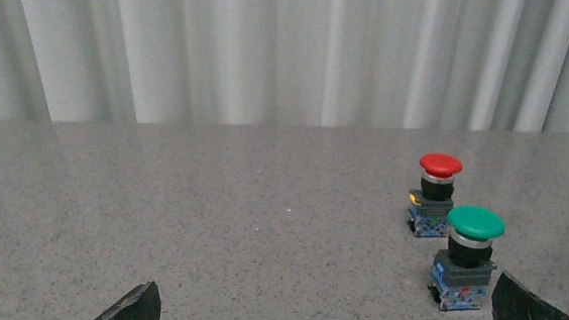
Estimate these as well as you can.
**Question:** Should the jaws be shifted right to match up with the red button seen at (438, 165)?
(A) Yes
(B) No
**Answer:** (A) Yes

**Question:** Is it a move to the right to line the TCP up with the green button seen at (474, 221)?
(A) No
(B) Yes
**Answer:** (B) Yes

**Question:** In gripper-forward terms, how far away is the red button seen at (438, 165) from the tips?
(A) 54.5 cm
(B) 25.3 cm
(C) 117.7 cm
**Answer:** (B) 25.3 cm

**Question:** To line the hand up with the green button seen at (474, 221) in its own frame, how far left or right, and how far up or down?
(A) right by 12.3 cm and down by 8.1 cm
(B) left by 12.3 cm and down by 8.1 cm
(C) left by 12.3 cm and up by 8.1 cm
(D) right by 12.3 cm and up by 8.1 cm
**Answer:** (A) right by 12.3 cm and down by 8.1 cm

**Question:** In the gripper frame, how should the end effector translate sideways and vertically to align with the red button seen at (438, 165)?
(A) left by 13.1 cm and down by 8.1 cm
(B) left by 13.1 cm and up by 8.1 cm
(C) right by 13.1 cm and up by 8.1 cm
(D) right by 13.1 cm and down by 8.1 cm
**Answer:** (D) right by 13.1 cm and down by 8.1 cm

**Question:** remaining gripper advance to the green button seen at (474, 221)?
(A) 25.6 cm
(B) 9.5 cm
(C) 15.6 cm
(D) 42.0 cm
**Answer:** (C) 15.6 cm

